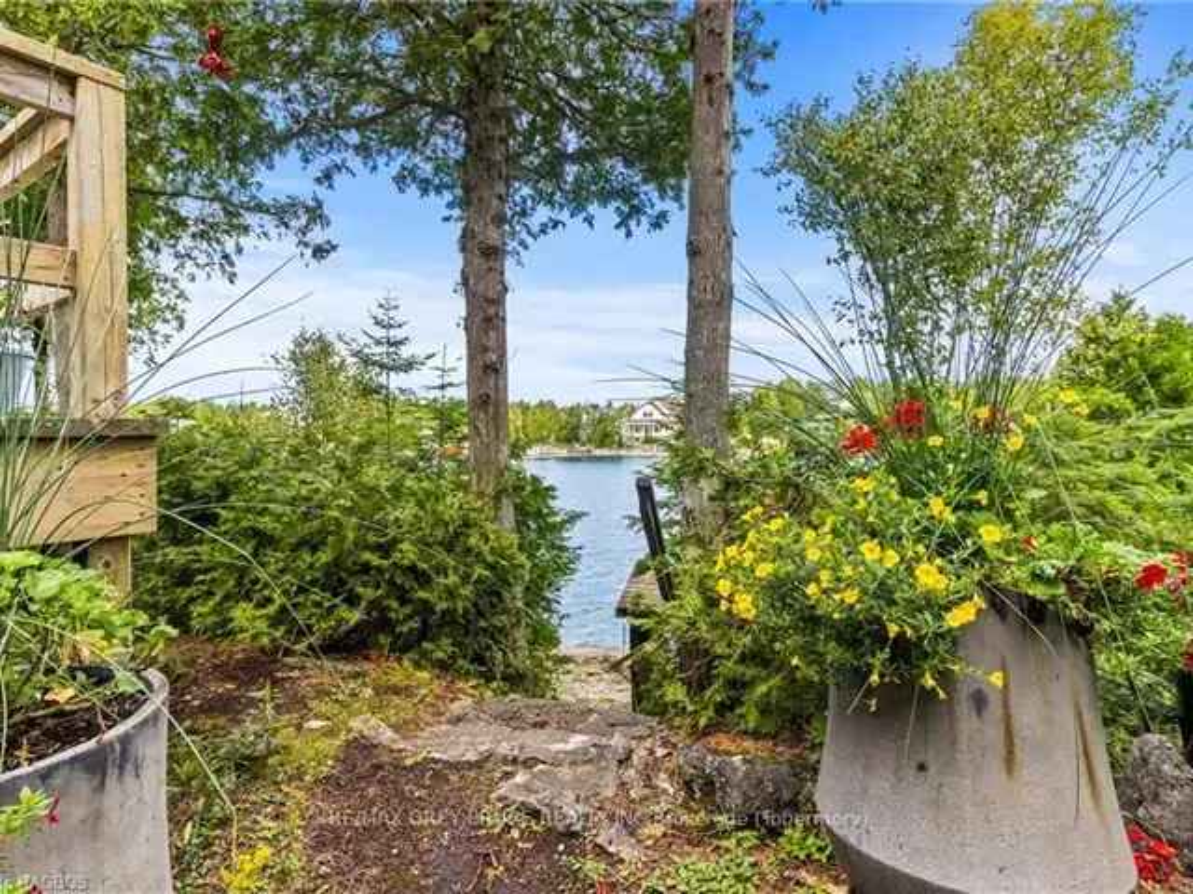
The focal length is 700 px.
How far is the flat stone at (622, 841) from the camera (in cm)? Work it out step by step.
Endpoints: (598, 825), (643, 858)
Actual span ≈ 12.9 cm
Apparent span = √((643 − 598)² + (858 − 825)²) = 56 px
Distance from the camera = focal length × actual span ÷ apparent span = 700 × 12.9 ÷ 56 = 161.2 cm
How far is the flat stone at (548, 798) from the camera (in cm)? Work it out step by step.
Endpoints: (493, 794), (613, 796)
Actual span ≈ 29.8 cm
Apparent span = √((613 − 493)² + (796 − 794)²) = 120 px
Distance from the camera = focal length × actual span ÷ apparent span = 700 × 29.8 ÷ 120 = 173.8 cm
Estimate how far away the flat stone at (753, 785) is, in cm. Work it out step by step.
Endpoints: (678, 773), (812, 789)
Actual span ≈ 32.9 cm
Apparent span = √((812 − 678)² + (789 − 773)²) = 135 px
Distance from the camera = focal length × actual span ÷ apparent span = 700 × 32.9 ÷ 135 = 170.6 cm
